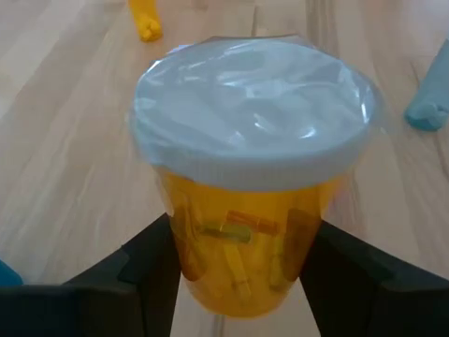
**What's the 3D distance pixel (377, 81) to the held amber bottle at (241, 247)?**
~20 cm

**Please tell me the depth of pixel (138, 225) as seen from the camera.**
~17 cm

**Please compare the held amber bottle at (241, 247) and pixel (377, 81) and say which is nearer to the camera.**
the held amber bottle at (241, 247)

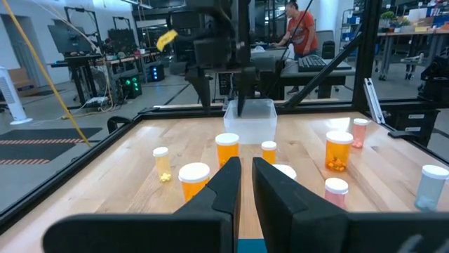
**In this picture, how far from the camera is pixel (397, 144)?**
~50 cm

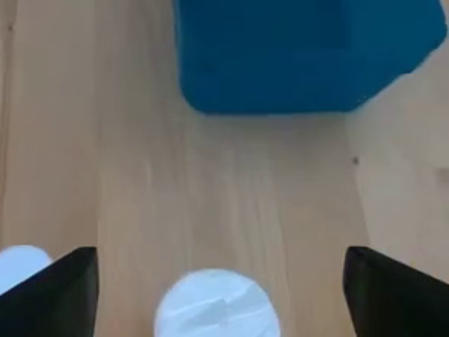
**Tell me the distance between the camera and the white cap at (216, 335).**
~17 cm

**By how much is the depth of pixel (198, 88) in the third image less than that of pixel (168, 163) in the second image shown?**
17 cm

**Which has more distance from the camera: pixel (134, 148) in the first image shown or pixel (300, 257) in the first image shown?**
pixel (134, 148) in the first image shown

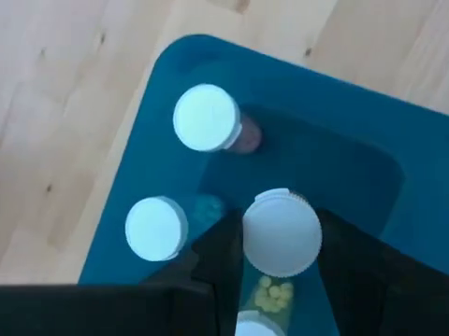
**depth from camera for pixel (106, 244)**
~13 cm

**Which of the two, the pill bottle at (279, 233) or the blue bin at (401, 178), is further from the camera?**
the blue bin

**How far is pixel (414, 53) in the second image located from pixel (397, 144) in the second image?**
~460 cm

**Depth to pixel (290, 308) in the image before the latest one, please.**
~24 cm

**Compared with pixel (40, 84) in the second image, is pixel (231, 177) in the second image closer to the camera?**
yes

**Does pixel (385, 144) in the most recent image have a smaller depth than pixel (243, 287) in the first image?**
no

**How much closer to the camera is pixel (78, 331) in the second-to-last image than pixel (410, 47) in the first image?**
15 cm

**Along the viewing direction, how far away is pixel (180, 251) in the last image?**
~13 cm

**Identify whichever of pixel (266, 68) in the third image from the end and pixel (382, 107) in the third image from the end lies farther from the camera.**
pixel (382, 107) in the third image from the end

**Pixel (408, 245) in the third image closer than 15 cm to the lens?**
no

